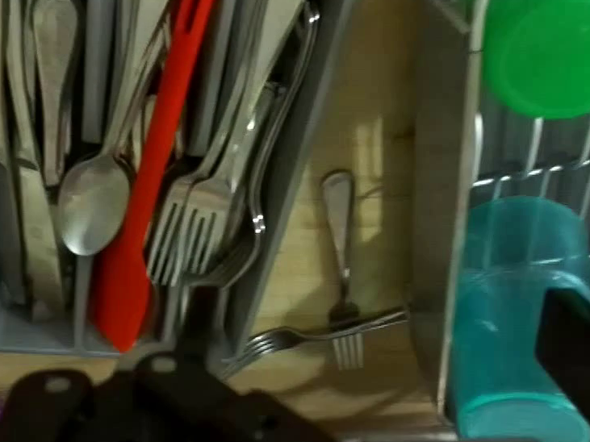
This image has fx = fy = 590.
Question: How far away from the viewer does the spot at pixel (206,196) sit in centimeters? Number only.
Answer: 37.1

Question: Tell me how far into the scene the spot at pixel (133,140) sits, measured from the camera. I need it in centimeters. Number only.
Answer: 34.8

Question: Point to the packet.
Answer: Not in the image.

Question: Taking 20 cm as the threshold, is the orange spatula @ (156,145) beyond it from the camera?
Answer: Yes.

